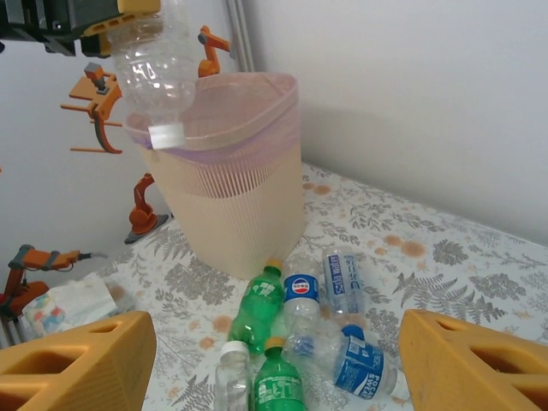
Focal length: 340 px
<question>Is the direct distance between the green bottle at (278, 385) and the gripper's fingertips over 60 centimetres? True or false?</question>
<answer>false</answer>
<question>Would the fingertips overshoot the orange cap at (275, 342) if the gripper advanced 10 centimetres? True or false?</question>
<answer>false</answer>
